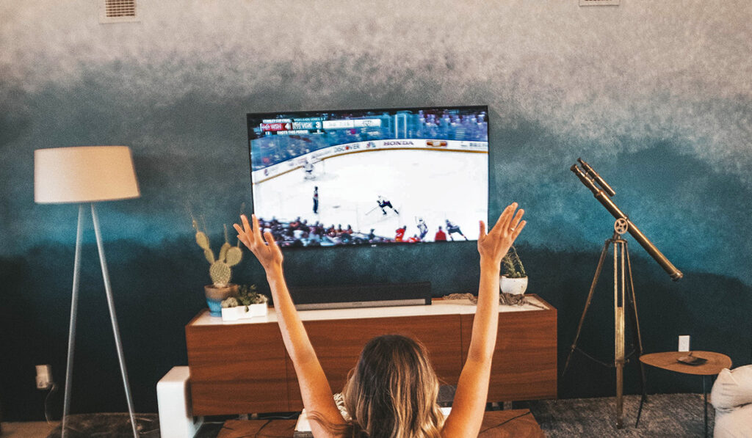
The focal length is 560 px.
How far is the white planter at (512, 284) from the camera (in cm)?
341.0
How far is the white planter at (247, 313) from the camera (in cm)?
328.1
